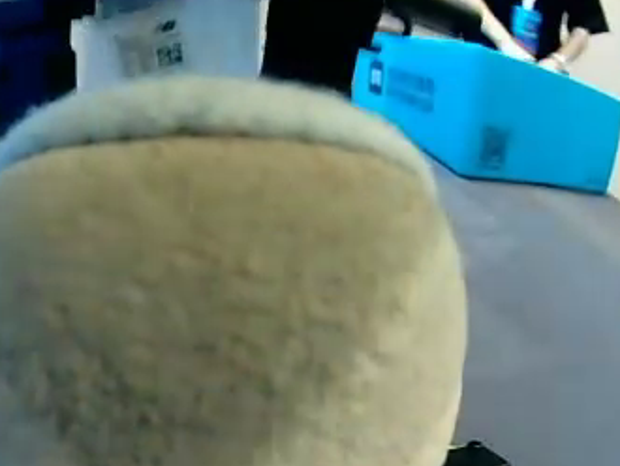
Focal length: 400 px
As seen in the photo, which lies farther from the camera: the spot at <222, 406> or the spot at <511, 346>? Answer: The spot at <511, 346>
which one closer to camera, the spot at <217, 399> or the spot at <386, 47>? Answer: The spot at <217, 399>
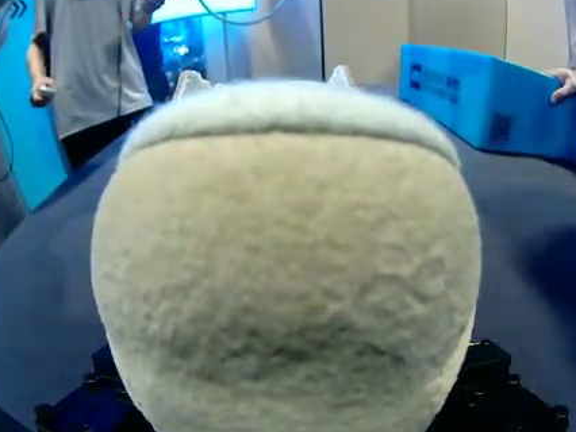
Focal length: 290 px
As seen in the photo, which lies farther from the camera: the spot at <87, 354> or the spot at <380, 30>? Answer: The spot at <380, 30>
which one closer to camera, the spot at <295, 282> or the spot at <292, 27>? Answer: The spot at <295, 282>
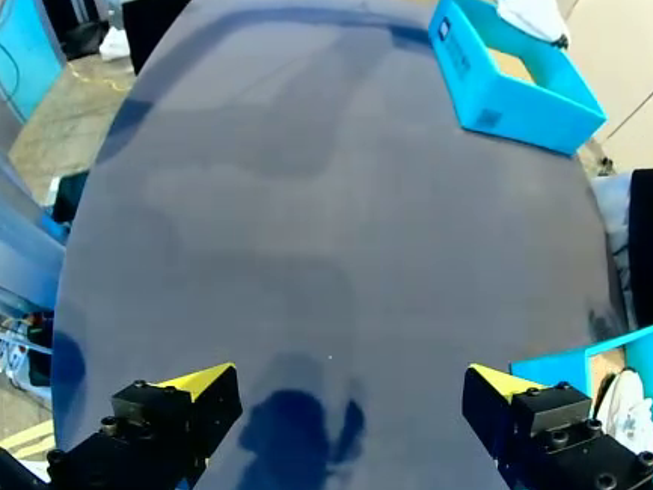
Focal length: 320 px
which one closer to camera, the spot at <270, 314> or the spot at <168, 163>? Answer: The spot at <270, 314>
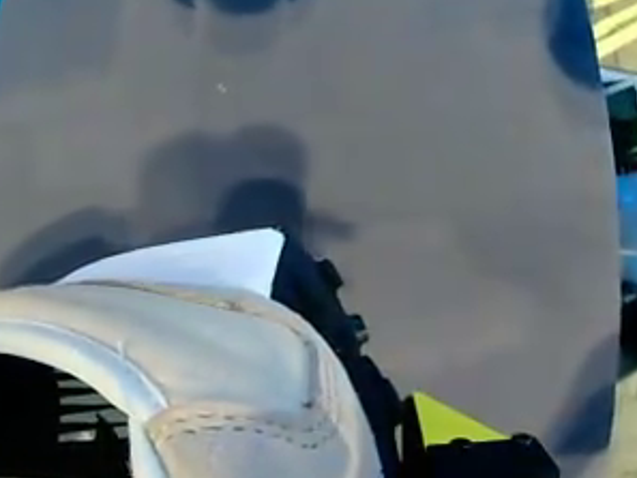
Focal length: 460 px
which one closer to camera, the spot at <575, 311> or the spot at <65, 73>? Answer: The spot at <65, 73>
